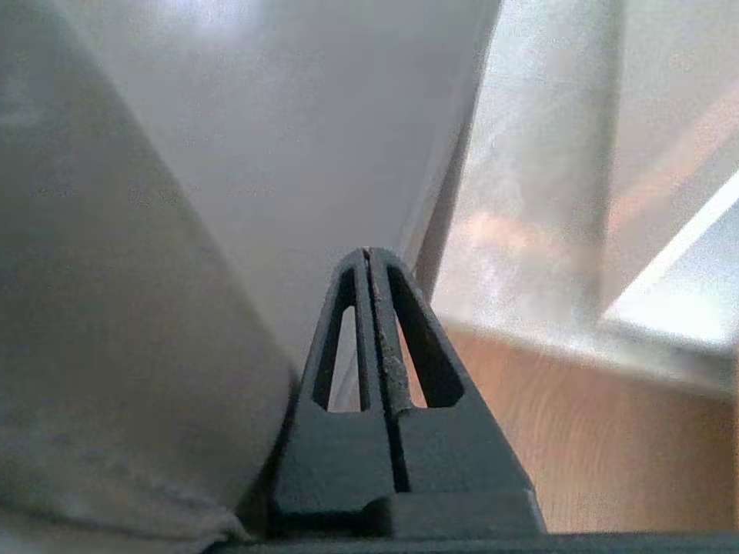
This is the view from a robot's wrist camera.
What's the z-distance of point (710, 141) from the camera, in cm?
53.2

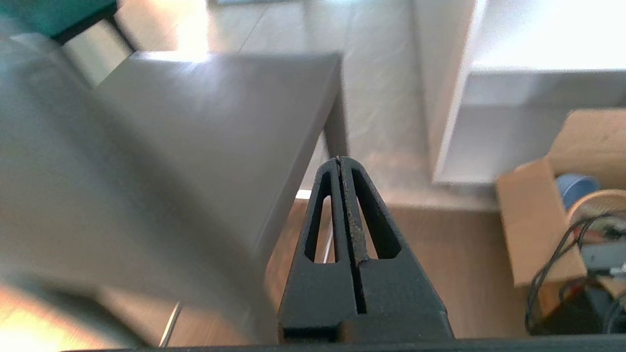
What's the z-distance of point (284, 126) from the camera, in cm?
40.5

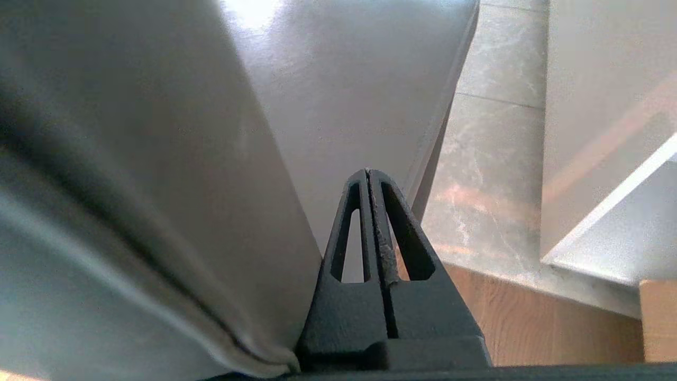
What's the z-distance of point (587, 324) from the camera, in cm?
69.5

